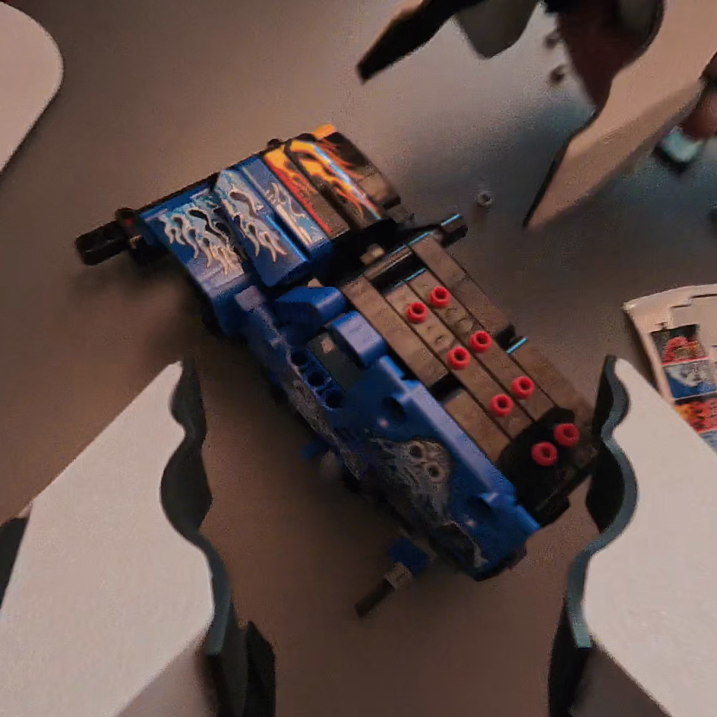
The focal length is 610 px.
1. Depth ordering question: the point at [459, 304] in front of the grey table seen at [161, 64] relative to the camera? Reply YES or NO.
YES
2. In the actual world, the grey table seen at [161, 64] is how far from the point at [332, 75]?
7.3 cm
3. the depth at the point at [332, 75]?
29.7 cm
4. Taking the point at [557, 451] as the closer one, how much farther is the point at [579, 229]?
14.6 cm
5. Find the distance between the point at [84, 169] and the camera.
25.1 cm
